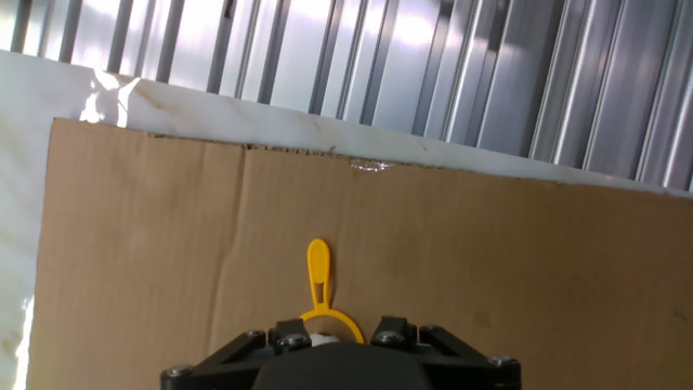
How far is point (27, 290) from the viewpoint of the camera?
0.382 meters

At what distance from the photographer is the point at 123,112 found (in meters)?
0.373

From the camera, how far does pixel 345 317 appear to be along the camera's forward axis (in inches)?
14.29

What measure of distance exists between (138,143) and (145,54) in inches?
2.70

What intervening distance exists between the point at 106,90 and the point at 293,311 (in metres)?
0.219

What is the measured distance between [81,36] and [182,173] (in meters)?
0.132

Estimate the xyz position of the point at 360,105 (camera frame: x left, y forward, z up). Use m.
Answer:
(-0.008, 0.368, 0.064)

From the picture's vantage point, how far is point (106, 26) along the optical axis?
0.374m

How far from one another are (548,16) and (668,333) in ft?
0.800

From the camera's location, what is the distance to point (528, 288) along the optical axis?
1.170ft

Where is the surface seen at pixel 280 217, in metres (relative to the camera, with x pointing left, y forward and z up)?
(0.051, 0.364, -0.020)

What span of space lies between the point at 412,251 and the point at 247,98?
16.9cm

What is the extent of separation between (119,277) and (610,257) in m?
0.362

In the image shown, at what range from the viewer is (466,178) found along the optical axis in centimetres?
35.8

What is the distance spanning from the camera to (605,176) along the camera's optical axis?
0.357 metres

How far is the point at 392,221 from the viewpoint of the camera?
1.183ft

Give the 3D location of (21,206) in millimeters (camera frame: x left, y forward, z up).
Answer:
(254, 379, -12)

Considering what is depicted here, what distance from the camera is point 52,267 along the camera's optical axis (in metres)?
0.375

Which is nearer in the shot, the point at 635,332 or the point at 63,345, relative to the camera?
the point at 635,332
